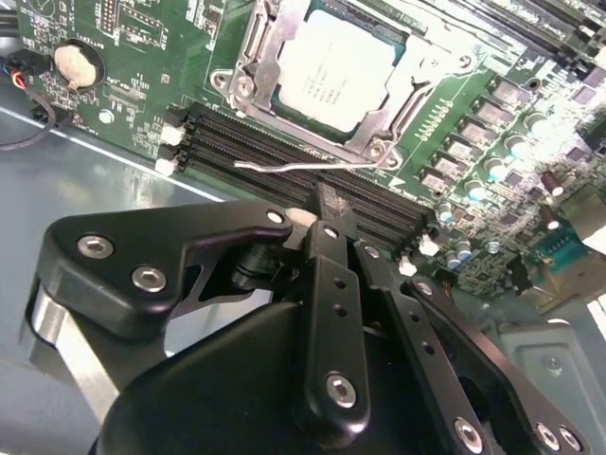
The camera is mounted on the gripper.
Point to the cpu, then give the depth in metres.
(330, 71), 0.16 m
What's the distance to the thin metal lever @ (303, 167) from the camera position? Round it.
0.20 m
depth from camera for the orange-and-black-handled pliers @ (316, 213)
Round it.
I'd need a view that shows the orange-and-black-handled pliers, and this one doesn't.
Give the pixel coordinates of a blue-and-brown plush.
I don't see any blue-and-brown plush in this image.
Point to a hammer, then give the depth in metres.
There isn't a hammer in this view.
